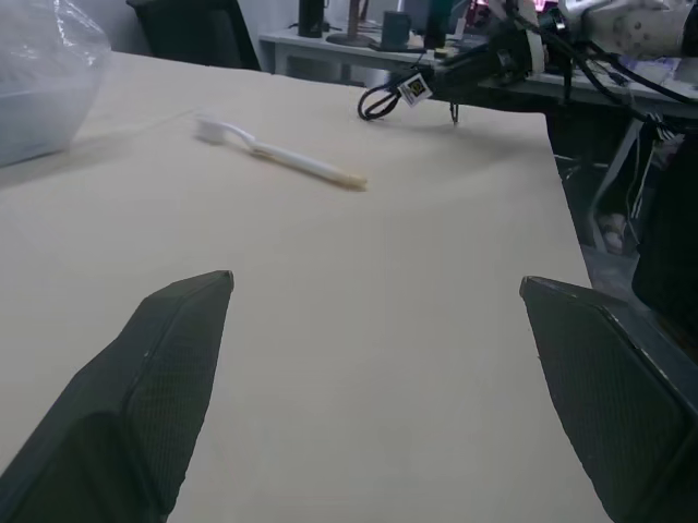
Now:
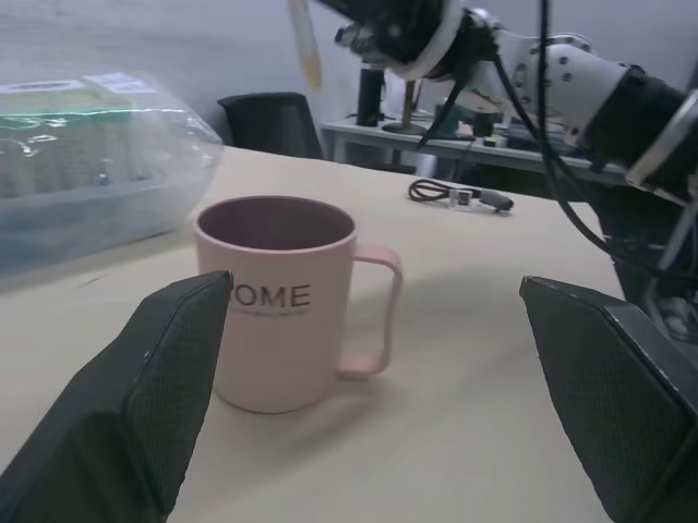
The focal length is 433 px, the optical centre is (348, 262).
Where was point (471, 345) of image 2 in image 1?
[403, 267]
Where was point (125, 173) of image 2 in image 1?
out of view
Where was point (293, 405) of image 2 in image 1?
hidden
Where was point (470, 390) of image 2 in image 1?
[398, 317]
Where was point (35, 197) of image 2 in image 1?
out of view
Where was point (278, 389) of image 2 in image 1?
hidden
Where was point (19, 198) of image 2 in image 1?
out of view
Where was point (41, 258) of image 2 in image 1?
out of view
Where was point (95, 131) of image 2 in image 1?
out of view
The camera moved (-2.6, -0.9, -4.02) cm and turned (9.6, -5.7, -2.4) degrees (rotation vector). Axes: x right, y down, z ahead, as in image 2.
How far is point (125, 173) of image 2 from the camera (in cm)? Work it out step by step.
Match in image 1: out of view, so can't triangulate
Depth by eye: about 36.6 cm
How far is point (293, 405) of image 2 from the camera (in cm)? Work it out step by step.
Match in image 1: hidden, so can't triangulate
Depth by eye: about 22.0 cm
